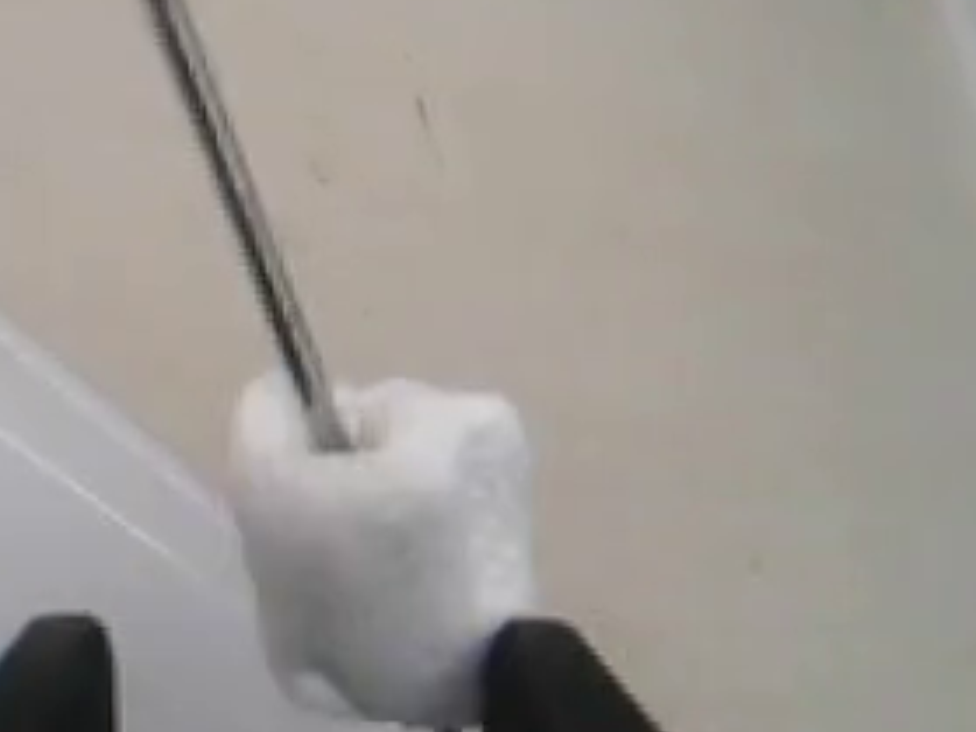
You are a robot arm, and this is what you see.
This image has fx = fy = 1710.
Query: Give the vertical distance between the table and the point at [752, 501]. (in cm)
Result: 0.0 cm
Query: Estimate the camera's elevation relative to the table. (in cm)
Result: 27.3 cm
